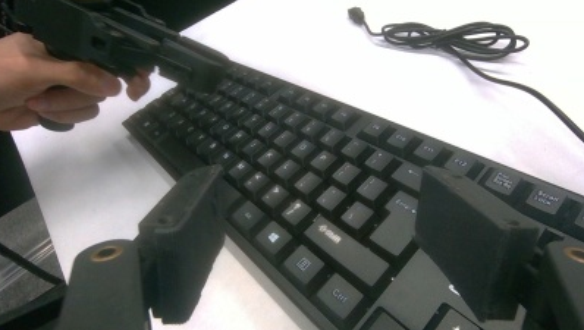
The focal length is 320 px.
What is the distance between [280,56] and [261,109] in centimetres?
13.2

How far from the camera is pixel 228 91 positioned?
295 mm

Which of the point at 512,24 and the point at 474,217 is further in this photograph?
the point at 512,24

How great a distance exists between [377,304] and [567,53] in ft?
0.846

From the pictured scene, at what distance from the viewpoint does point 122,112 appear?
360 mm

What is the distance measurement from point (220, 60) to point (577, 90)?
257 mm

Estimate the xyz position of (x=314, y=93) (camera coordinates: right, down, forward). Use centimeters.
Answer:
(1.9, -5.9, 26.0)

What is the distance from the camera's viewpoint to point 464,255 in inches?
3.08

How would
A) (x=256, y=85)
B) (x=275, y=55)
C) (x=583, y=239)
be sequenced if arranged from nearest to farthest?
(x=583, y=239) < (x=256, y=85) < (x=275, y=55)

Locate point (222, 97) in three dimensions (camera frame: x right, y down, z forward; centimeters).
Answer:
(-6.3, -6.1, 28.9)

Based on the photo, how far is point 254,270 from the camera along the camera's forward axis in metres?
0.186

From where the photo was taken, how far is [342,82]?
0.979 ft

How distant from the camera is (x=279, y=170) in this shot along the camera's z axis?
0.680 feet

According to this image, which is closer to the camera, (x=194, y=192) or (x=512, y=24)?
(x=194, y=192)

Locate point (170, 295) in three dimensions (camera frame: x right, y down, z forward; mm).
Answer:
(-26, 28, 69)

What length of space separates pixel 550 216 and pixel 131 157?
1.011 feet

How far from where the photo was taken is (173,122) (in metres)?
0.283

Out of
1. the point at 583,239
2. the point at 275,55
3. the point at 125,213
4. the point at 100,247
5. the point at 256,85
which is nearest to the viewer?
the point at 100,247

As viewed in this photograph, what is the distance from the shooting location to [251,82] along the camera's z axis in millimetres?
292

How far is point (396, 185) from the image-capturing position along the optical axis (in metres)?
0.180

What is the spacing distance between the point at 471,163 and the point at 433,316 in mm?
85

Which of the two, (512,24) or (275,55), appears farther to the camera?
(275,55)

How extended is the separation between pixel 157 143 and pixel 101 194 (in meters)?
0.064
